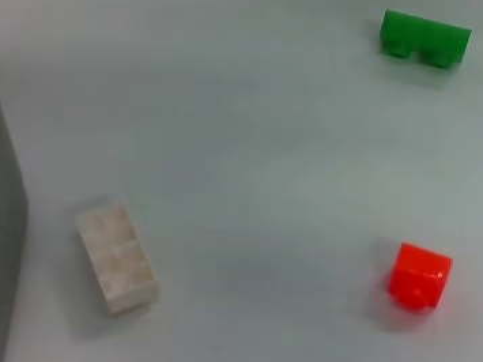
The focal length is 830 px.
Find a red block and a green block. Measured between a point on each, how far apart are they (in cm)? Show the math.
Red block: at (419, 276), depth ≈ 24.4 cm
Green block: at (440, 42), depth ≈ 30.2 cm
Gap across the image ≈ 8.0 cm
Depth gap = 30.2 − 24.4 = 5.8 cm
Distance = √(gap across the image² + depth gap²) = √(8.0² + 5.8²) = 9.9 cm
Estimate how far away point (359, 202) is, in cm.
27.7
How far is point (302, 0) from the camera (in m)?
0.335
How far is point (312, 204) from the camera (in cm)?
27.6
